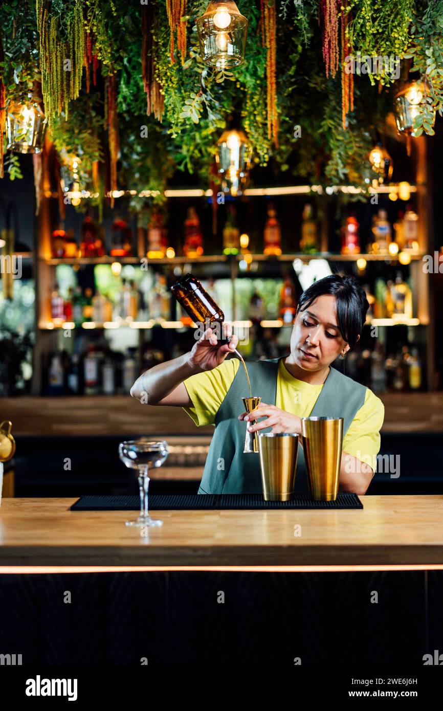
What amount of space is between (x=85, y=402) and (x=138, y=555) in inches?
110

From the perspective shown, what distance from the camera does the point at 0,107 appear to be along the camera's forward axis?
2139 millimetres

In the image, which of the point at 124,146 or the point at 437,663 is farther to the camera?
the point at 124,146

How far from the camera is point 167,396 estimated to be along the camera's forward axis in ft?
6.37

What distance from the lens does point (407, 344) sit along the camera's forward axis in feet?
13.4

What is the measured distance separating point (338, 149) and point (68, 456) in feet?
7.42

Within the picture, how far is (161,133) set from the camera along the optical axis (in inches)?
115

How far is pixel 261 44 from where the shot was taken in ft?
7.48

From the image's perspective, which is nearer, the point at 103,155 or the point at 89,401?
the point at 103,155

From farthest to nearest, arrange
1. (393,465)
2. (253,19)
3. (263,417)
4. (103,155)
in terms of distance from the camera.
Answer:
1. (393,465)
2. (103,155)
3. (253,19)
4. (263,417)

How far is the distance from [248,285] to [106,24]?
7.41ft

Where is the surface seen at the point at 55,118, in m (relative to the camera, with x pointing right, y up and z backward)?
(-0.51, 0.73, -2.09)

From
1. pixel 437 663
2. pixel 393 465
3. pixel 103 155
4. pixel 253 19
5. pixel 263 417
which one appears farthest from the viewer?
pixel 393 465

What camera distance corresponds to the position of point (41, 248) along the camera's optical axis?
4059 millimetres

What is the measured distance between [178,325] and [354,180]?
150 centimetres

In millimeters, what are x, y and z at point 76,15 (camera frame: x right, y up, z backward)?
(-428, 1004, -1993)

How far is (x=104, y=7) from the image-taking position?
2055 mm

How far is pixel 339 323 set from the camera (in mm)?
1840

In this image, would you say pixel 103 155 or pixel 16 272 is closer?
pixel 103 155

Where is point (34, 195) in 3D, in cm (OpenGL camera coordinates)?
(-115, 99, -416)

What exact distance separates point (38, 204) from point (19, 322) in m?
1.64

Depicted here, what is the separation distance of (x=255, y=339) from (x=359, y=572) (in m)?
2.87

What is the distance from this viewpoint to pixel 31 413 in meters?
3.94
